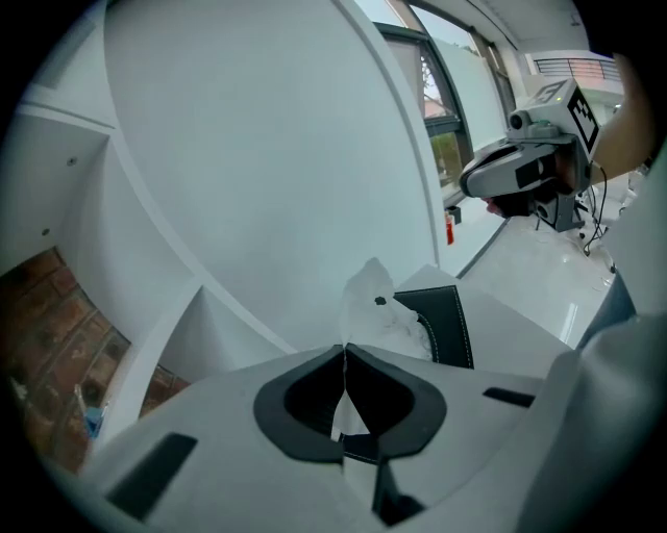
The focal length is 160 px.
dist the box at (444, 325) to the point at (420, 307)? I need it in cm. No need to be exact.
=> 4 cm.
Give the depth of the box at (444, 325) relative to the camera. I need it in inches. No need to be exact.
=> 6 in.
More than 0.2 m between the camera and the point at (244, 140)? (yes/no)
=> Yes.
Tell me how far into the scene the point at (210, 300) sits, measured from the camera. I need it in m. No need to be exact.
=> 0.17 m.
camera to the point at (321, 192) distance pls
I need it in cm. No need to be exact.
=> 49 cm.
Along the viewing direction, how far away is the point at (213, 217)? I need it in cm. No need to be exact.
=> 39 cm.
